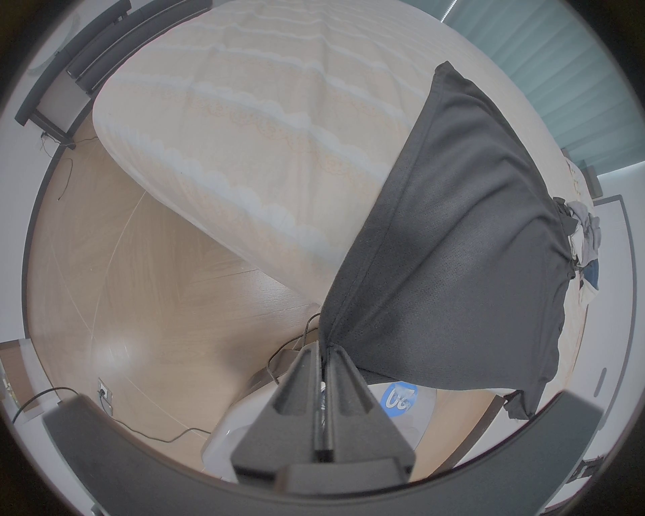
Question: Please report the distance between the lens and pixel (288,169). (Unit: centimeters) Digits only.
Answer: 11.6

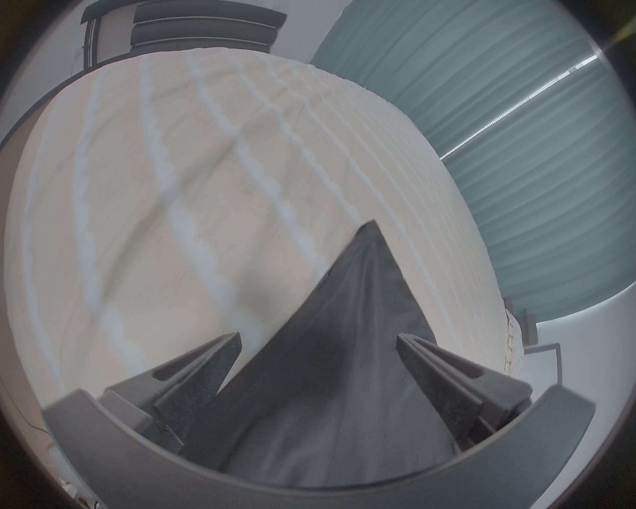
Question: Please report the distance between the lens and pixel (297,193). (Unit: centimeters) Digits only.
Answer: 15.9

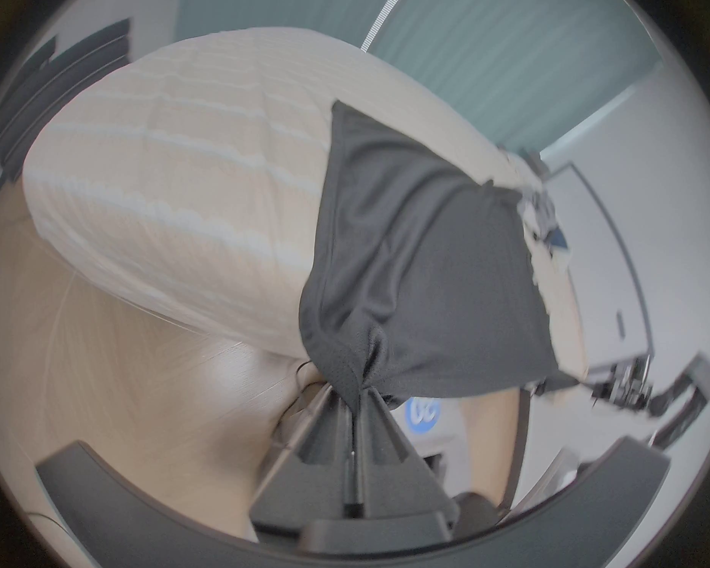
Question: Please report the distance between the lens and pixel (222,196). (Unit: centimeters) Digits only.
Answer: 13.3

